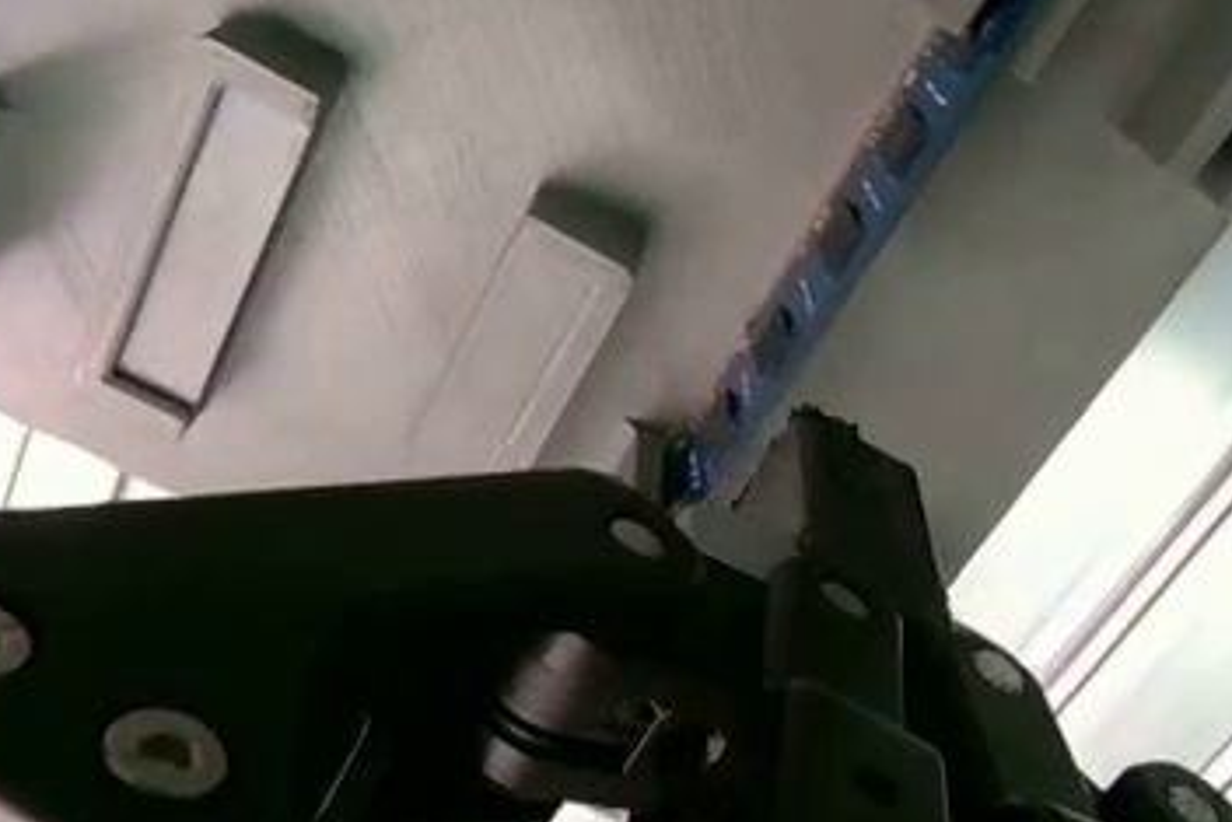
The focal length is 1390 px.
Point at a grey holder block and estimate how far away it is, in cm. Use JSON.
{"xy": [264, 85], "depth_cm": 18.0}
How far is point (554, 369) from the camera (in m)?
0.202
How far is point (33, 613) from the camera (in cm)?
8.1
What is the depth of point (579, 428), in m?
0.218
